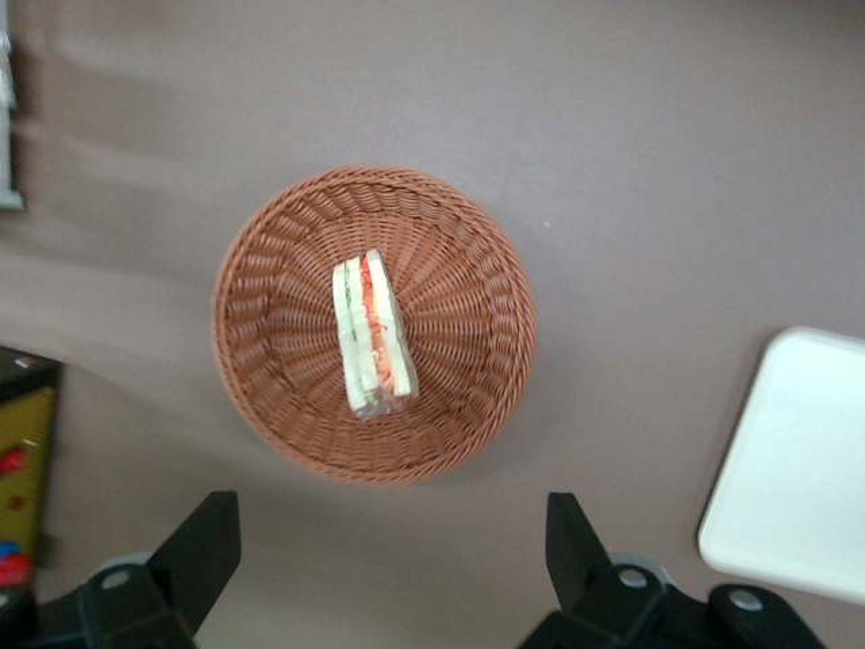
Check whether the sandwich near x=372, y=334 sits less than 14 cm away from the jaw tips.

no

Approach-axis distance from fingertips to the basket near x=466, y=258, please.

35.2 cm

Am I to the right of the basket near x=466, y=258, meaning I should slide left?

no

